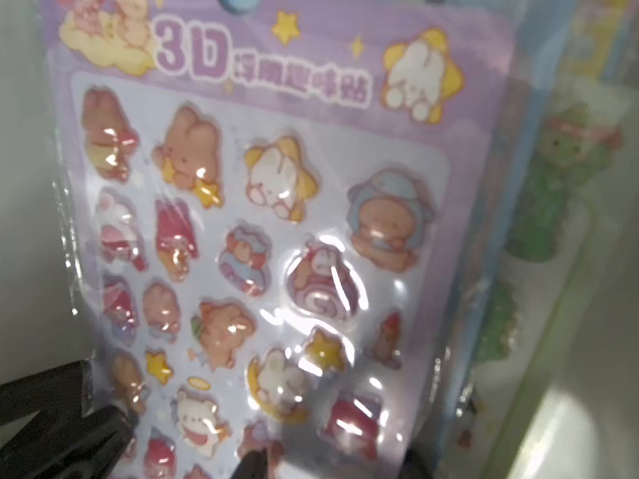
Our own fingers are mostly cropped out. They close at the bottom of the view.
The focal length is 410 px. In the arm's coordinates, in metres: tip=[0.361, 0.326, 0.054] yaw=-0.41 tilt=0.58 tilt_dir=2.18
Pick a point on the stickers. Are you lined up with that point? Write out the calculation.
Stickers: pixel (275, 237)
Going straight down, the gripper lands at: (337, 475)
Offset right in the picture ≈ -0.012 m
Offset up in the picture ≈ 0.051 m
Picture right, in the arm's axes = (cos(yaw), sin(yaw)) = (cos(-0.41), sin(-0.41)) = (0.917, -0.399)
Picture up, in the arm's axes = (-sin(yaw), cos(yaw)) = (0.399, 0.917)
Move = offset right * picture right + offset up * picture up = -0.012 * (0.917, -0.399) + 0.051 * (0.399, 0.917) = (0.009, 0.052) m
New position = tip + move = (0.361, 0.326) + (0.009, 0.052) = (0.370, 0.378) m
Distance to move = sqrt(0.009^2 + 0.052^2) = 0.053 m
Lined up (within 0.02 m)? 0.053 >= 0.02, so no
